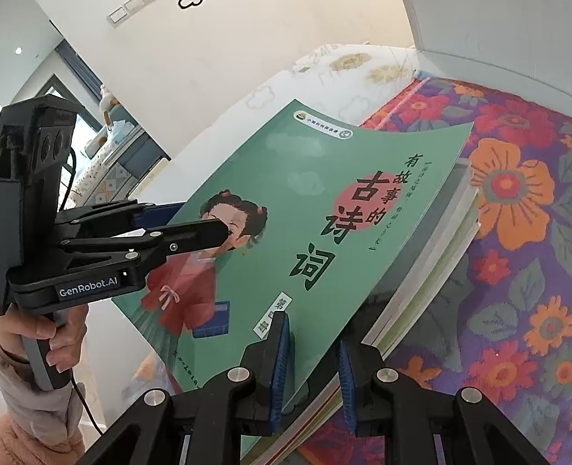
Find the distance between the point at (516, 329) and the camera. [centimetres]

Around 12.2 centimetres.

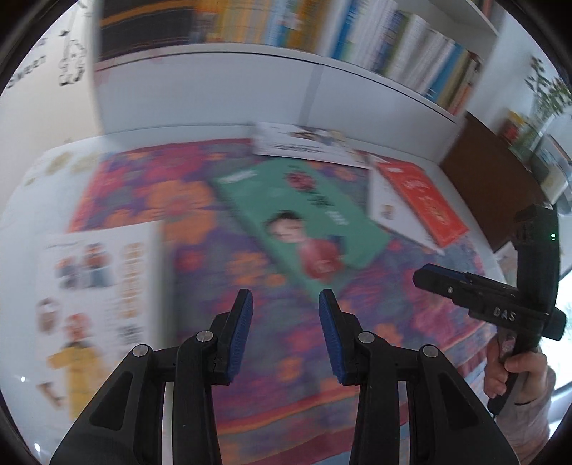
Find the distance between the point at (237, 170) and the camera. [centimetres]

Around 32.5 centimetres.

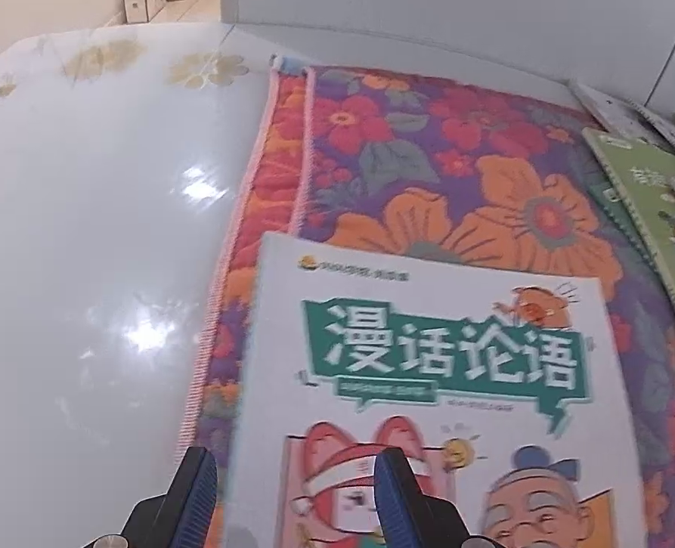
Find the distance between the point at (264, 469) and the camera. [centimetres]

Around 14.9 centimetres.

